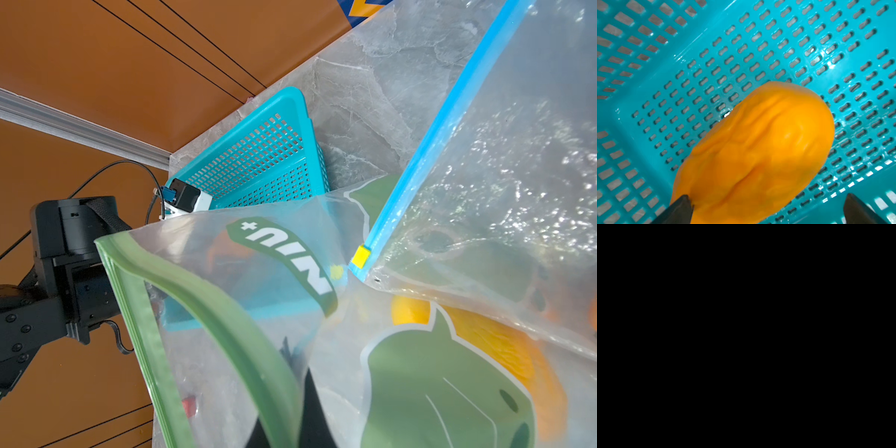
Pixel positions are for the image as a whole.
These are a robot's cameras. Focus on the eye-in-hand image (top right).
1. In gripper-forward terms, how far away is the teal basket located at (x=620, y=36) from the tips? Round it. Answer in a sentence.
Only counting the approach direction, the teal basket located at (x=620, y=36) is forward of the fingertip plane by 2 in.
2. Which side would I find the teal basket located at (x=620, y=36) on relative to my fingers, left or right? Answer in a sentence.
Relative to the gripper, the teal basket located at (x=620, y=36) is on the left.
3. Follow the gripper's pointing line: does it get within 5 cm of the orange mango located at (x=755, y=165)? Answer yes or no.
yes
